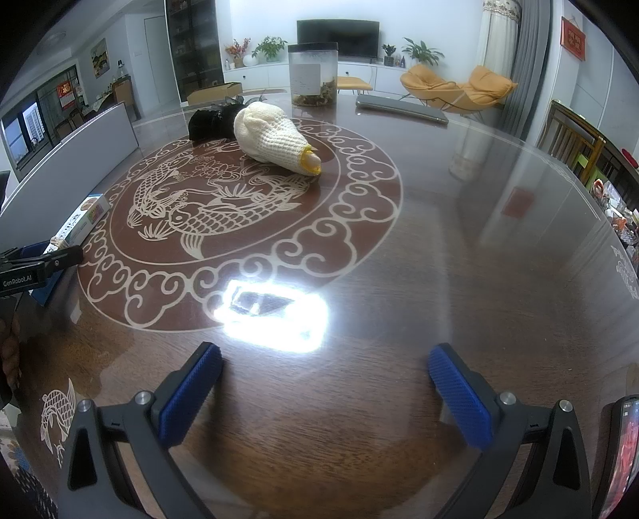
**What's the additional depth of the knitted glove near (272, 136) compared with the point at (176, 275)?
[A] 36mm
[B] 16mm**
A

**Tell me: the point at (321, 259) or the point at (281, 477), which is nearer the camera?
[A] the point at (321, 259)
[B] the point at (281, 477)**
B

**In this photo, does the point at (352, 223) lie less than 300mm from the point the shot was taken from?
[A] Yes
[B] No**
A

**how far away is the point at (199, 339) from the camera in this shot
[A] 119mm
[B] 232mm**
A

